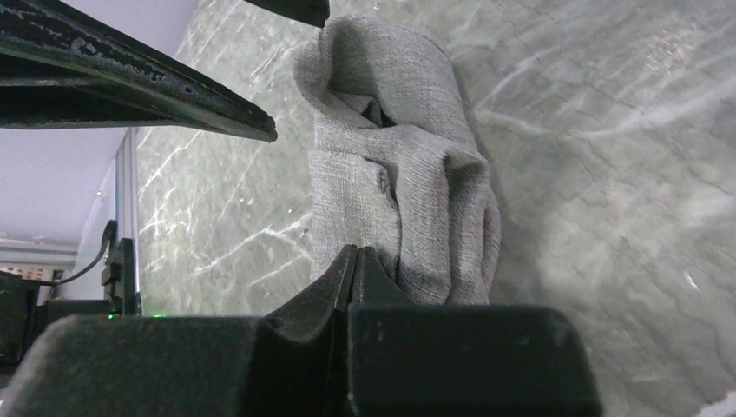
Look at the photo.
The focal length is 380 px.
[request] From this vantage point, how far off is the spot at (x=359, y=279)? Roughly is fine.
[reply] about 0.10 m
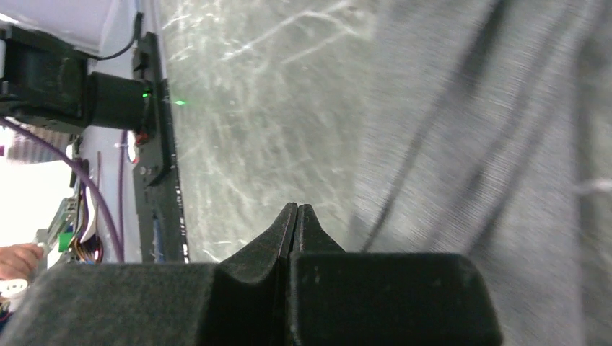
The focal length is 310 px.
[request] From this vantage point, how far off is the spot at (x=318, y=176)? Roughly is fine.
[reply] about 0.20 m
